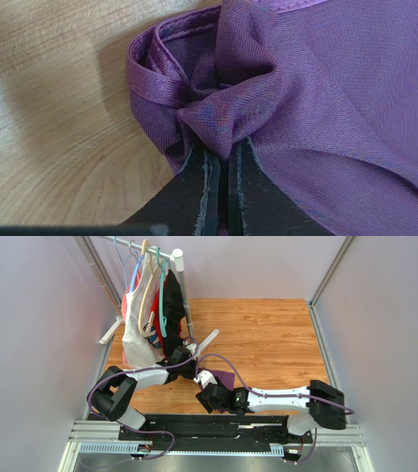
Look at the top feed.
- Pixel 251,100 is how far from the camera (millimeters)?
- 137 millimeters
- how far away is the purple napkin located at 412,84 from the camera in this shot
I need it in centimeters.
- 18.8 centimeters
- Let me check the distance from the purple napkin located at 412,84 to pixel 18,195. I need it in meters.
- 0.159 meters
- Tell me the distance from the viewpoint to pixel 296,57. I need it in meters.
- 0.158 meters
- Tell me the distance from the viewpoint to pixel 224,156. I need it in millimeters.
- 120 millimeters
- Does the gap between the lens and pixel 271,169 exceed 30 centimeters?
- no
